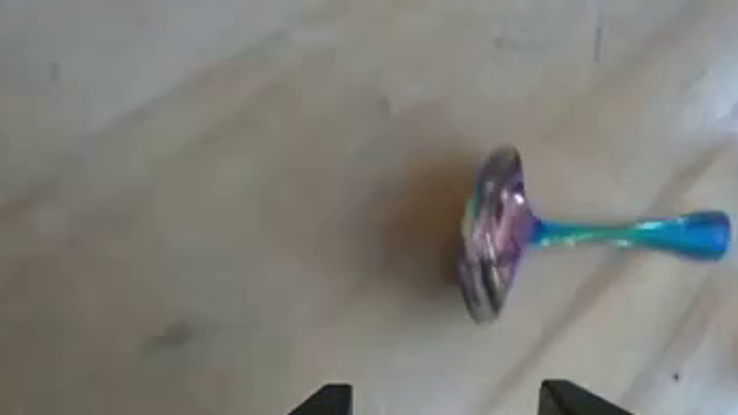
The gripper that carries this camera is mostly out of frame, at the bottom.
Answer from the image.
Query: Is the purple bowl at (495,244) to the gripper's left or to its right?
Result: Right!
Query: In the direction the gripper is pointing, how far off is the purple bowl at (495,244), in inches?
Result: 1.3 inches from the fingertips.
